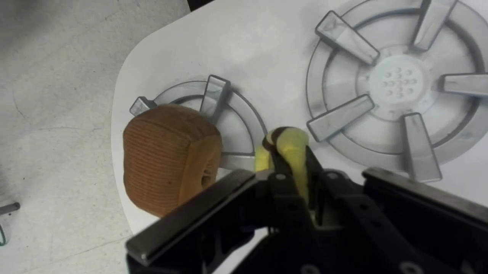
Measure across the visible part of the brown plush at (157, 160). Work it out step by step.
Real size ~ 7.4 cm
Edges: (124, 183), (213, 124)
Apparent size = sqrt((213 - 124)**2 + (183 - 124)**2) = 107 px
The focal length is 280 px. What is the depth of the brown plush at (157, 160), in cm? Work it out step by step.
Depth = focal length * real size / apparent size = 280 * 7.4 / 107 = 19.4 cm
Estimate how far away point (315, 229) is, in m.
0.09
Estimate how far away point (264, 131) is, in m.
0.24
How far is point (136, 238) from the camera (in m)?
0.09
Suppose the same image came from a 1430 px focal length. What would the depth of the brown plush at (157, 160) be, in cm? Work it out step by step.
Depth = focal length * real size / apparent size = 1430 * 7.4 / 107 = 98.9 cm
